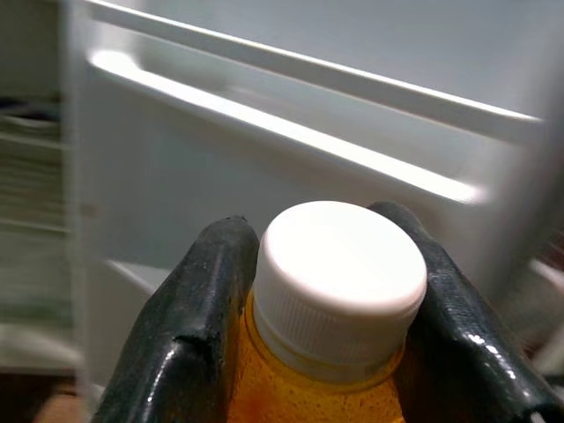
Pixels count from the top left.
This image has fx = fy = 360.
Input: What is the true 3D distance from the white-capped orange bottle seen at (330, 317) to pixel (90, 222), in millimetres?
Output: The Euclidean distance from the white-capped orange bottle seen at (330, 317) to pixel (90, 222) measures 395 millimetres.
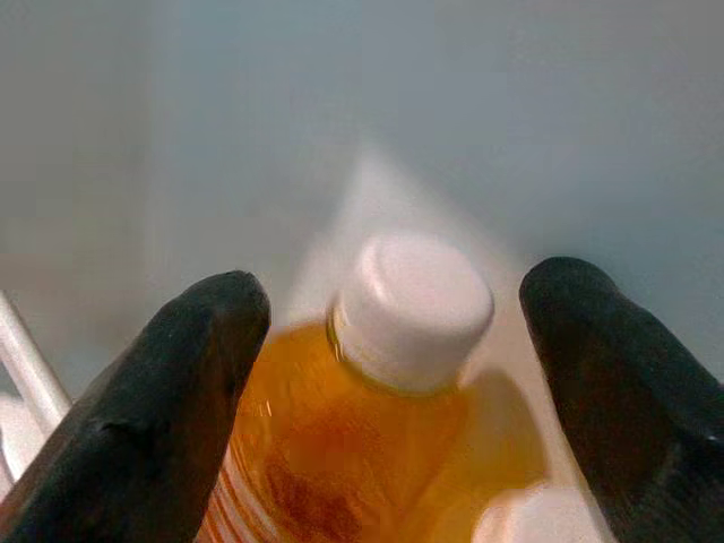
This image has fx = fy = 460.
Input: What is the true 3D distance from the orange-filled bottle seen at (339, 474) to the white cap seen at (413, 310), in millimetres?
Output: The Euclidean distance from the orange-filled bottle seen at (339, 474) to the white cap seen at (413, 310) measures 35 millimetres.
